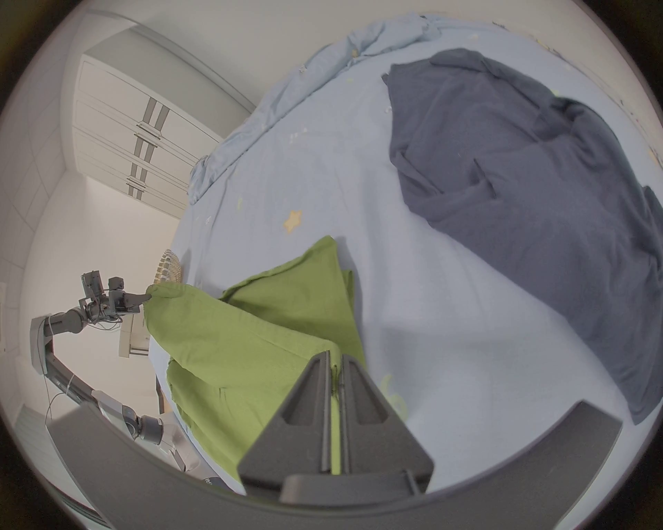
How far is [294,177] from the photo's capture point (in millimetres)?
269

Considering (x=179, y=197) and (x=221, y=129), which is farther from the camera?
(x=179, y=197)

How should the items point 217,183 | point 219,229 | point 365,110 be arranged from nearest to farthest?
1. point 365,110
2. point 219,229
3. point 217,183

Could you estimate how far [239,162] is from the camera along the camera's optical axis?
53.5 centimetres

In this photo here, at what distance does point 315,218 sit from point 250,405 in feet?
0.780

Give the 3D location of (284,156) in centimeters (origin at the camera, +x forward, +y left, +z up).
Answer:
(32.6, 9.6, 22.2)

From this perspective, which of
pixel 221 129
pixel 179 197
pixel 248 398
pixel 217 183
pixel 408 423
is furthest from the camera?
pixel 179 197

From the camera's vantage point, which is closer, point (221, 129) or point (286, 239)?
point (286, 239)

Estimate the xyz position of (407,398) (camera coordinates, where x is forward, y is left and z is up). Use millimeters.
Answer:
(102, -54, -94)

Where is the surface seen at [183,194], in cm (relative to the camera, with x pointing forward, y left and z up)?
(146.1, 153.7, 73.7)

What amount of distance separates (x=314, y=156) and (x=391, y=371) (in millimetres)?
296

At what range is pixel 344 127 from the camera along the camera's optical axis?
0.245m

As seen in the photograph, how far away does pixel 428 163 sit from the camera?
0.140 metres

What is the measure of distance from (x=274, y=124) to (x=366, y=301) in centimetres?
62.6

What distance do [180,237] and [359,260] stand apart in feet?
3.556

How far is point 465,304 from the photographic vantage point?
102 millimetres

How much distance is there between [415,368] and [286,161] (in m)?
0.367

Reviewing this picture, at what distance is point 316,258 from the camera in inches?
7.12

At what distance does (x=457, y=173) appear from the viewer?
12.0 cm

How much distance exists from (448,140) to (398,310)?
168 millimetres

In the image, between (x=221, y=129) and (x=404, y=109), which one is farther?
(x=221, y=129)

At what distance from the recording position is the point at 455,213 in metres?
0.106

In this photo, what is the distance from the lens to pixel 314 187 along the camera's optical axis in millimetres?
231
